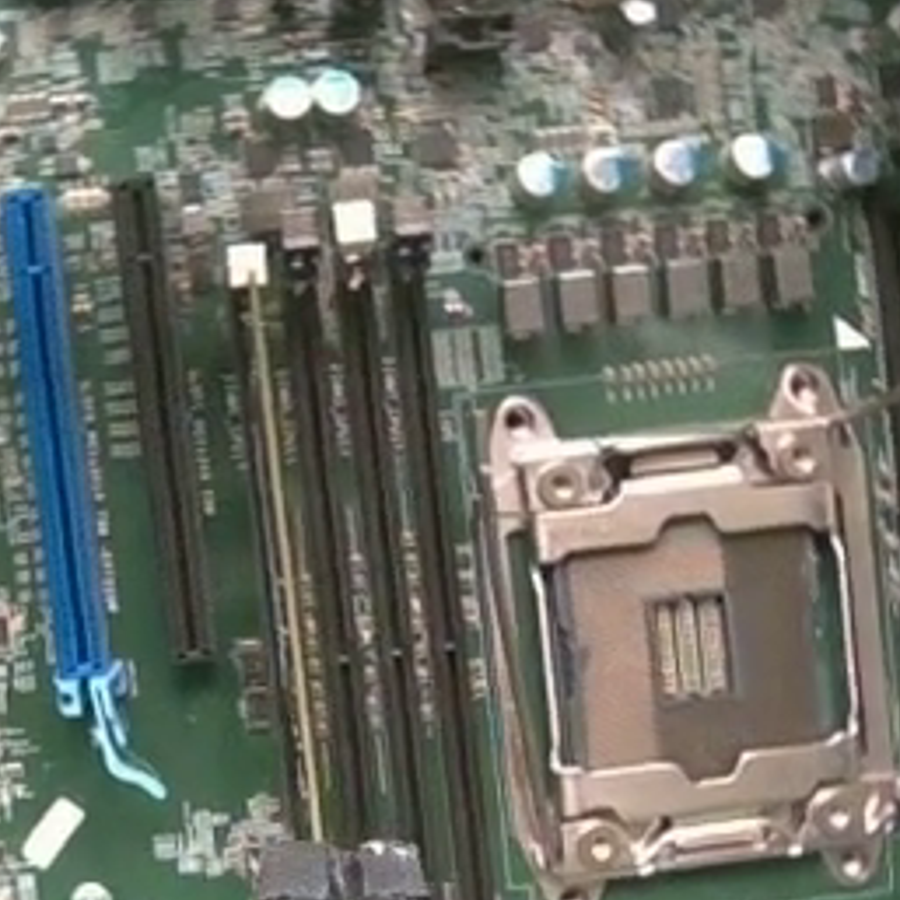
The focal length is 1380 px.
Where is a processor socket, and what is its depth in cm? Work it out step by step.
Position in the image: (691, 677)
Edge pixels: (665, 436), (714, 864)
Apparent size = √((714 − 665)² + (864 − 436)²) = 431 px
Real size ≈ 8.4 cm
Depth = focal length × real size ÷ apparent size = 1380 × 8.4 ÷ 431 = 26.9 cm
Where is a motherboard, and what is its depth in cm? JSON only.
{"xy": [92, 583], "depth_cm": 26.0}
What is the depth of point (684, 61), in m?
0.269
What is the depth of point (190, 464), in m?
0.261
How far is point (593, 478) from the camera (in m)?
0.268
